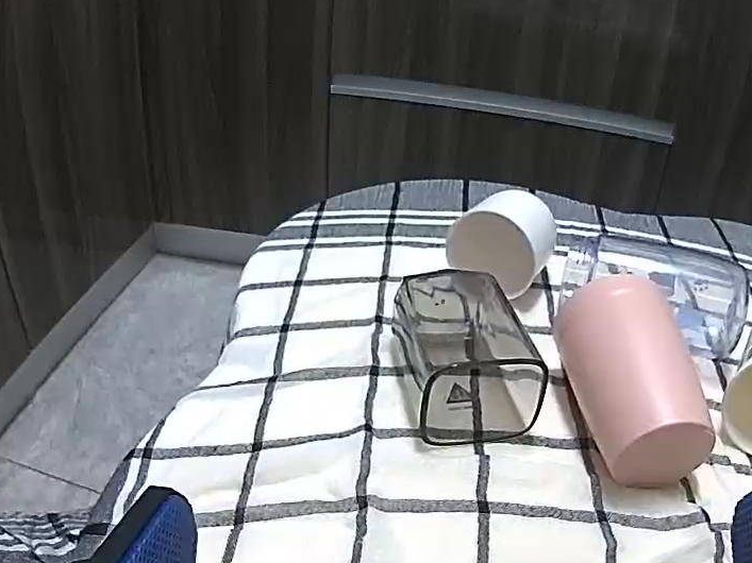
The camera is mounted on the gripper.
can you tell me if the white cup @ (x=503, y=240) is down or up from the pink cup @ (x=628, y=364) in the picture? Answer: up
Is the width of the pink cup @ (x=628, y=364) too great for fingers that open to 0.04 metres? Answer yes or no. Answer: yes
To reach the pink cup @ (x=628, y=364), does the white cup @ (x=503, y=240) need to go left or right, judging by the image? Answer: right
